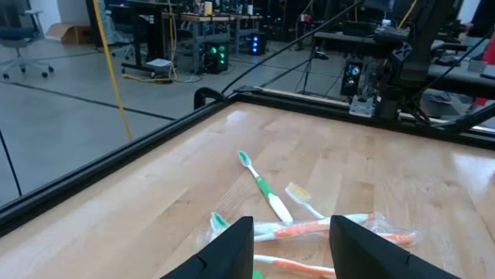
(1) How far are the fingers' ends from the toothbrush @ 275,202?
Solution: My estimate: 277 mm.
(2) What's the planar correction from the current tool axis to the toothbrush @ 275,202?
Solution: Move the gripper 5 mm right and 111 mm down.
